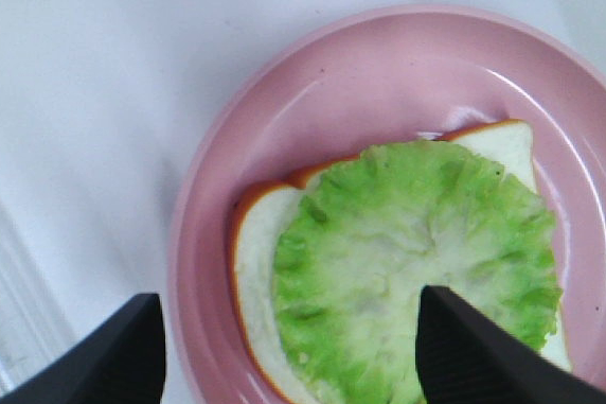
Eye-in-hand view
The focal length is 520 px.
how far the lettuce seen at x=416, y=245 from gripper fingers 9.7 cm.
